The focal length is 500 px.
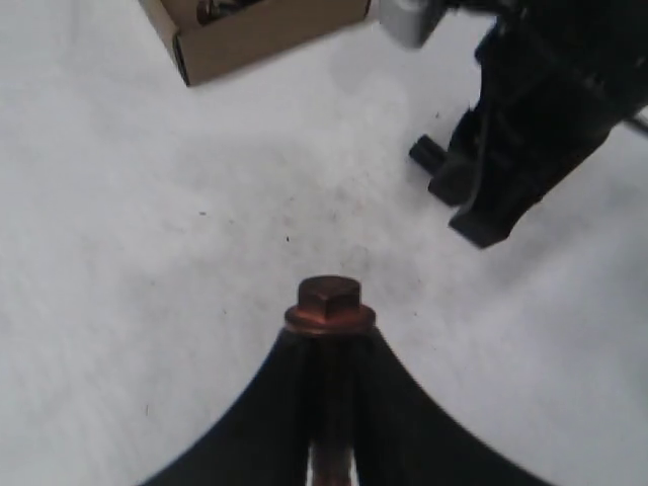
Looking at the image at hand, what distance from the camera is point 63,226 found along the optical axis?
1.058 feet

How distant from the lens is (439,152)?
14.24 inches

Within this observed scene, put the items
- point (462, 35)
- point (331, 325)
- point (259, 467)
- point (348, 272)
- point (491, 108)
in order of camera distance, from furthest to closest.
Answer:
point (462, 35)
point (348, 272)
point (491, 108)
point (331, 325)
point (259, 467)

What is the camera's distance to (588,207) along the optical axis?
36.8 centimetres

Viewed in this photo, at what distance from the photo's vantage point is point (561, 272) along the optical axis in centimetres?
34.5

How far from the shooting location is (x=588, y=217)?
36.5cm

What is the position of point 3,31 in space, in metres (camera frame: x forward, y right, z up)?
(0.372, -0.237, 0.140)

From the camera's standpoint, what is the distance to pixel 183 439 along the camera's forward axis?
0.926 feet

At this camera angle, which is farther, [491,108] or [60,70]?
[60,70]

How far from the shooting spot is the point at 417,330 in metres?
0.32

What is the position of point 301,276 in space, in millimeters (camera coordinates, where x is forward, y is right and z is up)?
(327, -15, -36)

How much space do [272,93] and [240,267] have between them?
0.14m

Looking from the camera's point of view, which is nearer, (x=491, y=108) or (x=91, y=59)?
(x=491, y=108)

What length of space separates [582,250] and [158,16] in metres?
0.34

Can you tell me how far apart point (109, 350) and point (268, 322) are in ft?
0.31

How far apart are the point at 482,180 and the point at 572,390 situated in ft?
0.53

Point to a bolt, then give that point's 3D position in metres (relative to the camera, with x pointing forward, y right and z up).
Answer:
(329, 302), at (0.104, 0.001, -0.017)

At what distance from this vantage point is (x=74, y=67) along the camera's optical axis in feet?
1.21
